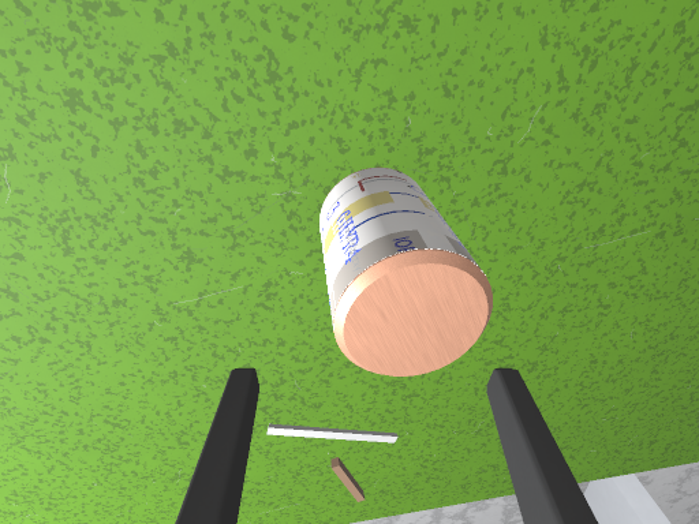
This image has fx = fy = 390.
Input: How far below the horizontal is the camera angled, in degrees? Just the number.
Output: 57
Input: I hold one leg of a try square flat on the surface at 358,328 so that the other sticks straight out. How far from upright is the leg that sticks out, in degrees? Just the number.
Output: 0
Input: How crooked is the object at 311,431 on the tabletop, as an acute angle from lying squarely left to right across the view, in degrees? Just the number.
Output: 17
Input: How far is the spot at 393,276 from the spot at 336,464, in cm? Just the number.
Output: 32.5
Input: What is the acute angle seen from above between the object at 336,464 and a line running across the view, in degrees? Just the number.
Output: 69
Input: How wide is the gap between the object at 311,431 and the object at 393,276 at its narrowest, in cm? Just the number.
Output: 19.1
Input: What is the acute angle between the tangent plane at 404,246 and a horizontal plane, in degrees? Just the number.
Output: 89
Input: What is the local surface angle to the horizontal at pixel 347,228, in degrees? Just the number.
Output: 90
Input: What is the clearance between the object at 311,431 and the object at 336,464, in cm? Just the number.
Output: 3.6
